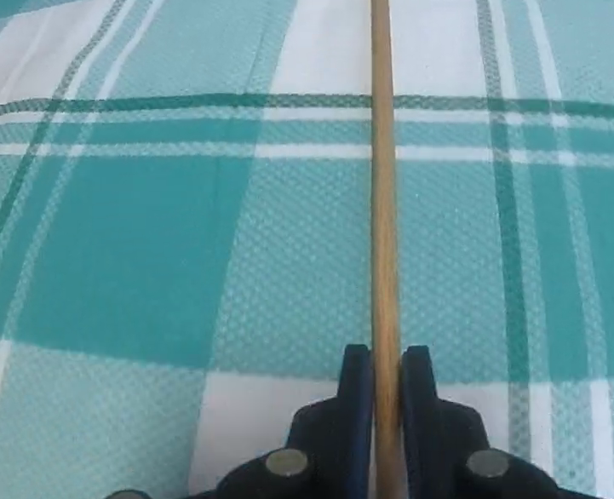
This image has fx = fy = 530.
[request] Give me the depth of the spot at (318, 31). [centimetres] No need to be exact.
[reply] Roughly 19 centimetres from the viewpoint.
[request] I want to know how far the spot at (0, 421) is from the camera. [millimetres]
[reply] Around 130 millimetres.
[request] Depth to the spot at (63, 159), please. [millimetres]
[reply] It's 177 millimetres away.
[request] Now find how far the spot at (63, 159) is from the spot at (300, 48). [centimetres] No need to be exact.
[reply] 10 centimetres or so.
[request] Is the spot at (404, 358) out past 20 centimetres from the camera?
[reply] no
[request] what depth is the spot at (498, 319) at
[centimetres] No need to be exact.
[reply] 13 centimetres, roughly.
